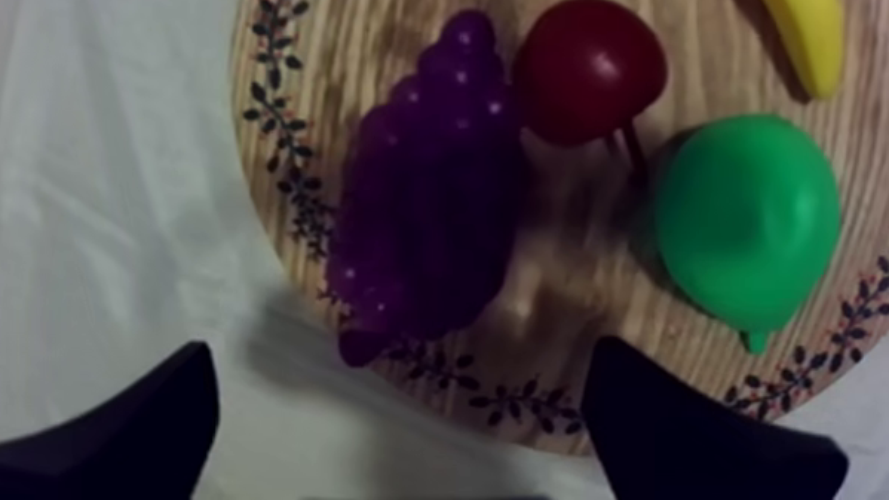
**Question:** What's the grasp width for the grapes? Use cm. No need to be exact. Return JSON.
**Answer:** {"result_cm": 7}

**Question:** Guess the length of the grapes. Use cm. No need to be exact. Return JSON.
**Answer:** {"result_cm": 13}

**Question:** which is deeper the grapes or the pear
Return JSON.
**Answer:** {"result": "grapes"}

**Question:** How far is the grapes @ (428, 195) from the red fruit @ (589, 67)? Use cm. No need to be exact. Return JSON.
**Answer:** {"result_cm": 7}

